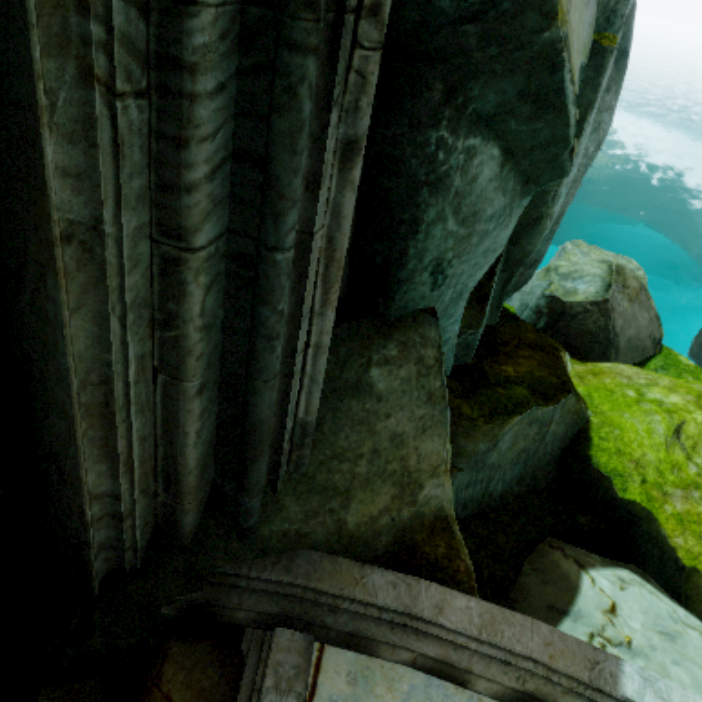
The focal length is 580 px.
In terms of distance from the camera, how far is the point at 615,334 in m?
7.64

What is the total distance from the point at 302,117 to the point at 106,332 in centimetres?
118

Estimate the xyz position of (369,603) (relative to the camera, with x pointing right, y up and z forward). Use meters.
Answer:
(0.11, -1.46, 3.52)

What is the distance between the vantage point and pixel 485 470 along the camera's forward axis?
4992 millimetres

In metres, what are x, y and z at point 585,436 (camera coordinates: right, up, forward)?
(2.24, -0.80, 5.57)

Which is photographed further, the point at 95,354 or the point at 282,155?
the point at 95,354

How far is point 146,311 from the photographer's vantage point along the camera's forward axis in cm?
250

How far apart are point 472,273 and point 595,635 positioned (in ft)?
9.02

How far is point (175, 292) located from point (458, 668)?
2.62 metres

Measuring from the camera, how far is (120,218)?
6.98ft

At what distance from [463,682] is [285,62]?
3.29 m

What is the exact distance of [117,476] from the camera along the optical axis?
9.56 ft

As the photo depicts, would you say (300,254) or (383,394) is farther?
(383,394)

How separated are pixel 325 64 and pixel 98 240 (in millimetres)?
1078

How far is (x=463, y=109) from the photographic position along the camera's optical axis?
9.08ft

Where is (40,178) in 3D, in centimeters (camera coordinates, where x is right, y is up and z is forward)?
(-104, 58, 193)

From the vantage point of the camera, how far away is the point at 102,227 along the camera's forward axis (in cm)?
212

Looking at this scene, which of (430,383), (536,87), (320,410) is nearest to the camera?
(536,87)

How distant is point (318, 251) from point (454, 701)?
8.42 ft

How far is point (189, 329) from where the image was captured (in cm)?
254

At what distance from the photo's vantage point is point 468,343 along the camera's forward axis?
5.25m

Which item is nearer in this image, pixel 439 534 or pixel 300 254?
pixel 300 254

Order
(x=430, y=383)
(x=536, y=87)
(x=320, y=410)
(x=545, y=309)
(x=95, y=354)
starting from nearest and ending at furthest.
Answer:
(x=95, y=354), (x=536, y=87), (x=320, y=410), (x=430, y=383), (x=545, y=309)
